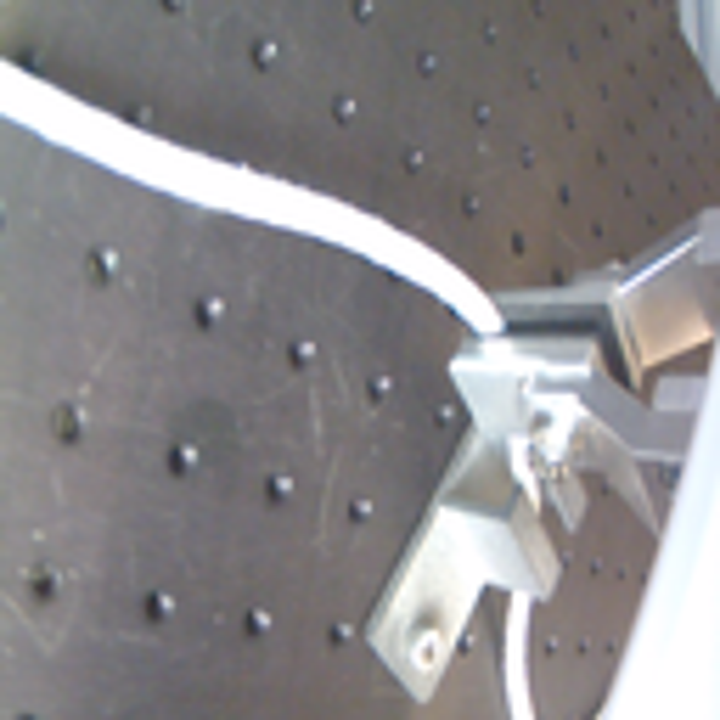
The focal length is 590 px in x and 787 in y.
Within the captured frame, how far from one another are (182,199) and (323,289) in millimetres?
39

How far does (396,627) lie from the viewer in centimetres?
15.2

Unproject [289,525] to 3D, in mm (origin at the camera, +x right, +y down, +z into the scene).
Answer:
(-15, 29, 136)

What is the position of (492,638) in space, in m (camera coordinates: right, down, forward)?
(0.045, 0.068, 0.181)

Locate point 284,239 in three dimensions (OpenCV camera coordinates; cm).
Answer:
(-1.7, -2.1, 13.6)

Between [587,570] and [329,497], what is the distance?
0.421ft

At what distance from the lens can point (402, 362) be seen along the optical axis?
0.517ft

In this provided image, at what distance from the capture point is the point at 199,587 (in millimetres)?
122

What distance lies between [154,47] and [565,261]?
0.152 metres

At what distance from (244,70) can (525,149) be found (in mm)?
107

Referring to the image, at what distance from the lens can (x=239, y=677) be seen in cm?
12.7

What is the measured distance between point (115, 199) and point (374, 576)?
9.5cm

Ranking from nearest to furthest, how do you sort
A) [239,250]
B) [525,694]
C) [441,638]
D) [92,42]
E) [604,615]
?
1. [92,42]
2. [239,250]
3. [441,638]
4. [525,694]
5. [604,615]

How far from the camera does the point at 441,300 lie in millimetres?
167

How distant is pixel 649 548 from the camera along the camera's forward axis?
25.1 cm

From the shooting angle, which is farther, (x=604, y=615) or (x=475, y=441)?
(x=604, y=615)

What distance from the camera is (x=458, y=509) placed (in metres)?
0.156

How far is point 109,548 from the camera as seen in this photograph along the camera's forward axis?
0.110 m

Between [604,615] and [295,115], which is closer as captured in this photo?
[295,115]

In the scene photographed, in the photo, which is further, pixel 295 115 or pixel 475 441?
pixel 475 441

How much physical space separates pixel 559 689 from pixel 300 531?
0.131 metres

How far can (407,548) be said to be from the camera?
158 millimetres

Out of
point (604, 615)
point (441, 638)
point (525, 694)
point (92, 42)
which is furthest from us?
point (604, 615)
